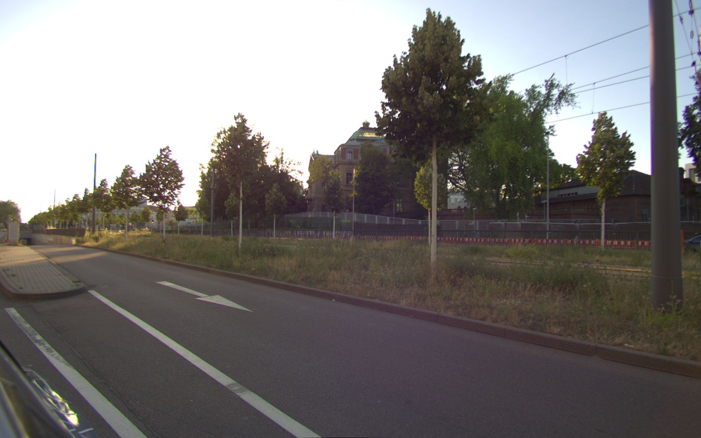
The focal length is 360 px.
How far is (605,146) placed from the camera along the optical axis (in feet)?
55.8

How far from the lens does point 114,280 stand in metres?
9.99

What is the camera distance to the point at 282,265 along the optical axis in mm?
11095

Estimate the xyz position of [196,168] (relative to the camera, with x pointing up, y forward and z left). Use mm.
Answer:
(10495, 79145, 32308)

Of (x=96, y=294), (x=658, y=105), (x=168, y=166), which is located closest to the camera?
(x=658, y=105)

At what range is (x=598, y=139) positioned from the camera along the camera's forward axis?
1722cm

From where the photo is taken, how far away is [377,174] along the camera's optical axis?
2402 inches

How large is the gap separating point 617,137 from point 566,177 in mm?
59600

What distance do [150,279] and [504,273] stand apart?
9.31 m

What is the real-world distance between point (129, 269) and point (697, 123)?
1807 inches

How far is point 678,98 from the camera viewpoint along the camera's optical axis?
17.3 feet

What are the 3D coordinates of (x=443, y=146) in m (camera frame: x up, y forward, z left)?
(1.63, 8.63, -2.33)

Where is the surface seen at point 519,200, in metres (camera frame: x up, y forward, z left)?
(2.12, 46.46, -22.22)

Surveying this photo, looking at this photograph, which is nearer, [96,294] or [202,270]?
[96,294]

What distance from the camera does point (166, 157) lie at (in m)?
22.9

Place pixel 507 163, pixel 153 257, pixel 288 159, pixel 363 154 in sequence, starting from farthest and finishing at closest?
1. pixel 288 159
2. pixel 363 154
3. pixel 507 163
4. pixel 153 257

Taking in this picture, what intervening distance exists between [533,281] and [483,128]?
3241mm

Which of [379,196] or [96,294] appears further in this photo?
[379,196]

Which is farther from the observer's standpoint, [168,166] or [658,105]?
[168,166]

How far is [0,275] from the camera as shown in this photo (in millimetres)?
10537

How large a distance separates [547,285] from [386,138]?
14.9ft

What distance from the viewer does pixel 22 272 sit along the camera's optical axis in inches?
432

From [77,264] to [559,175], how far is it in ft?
239
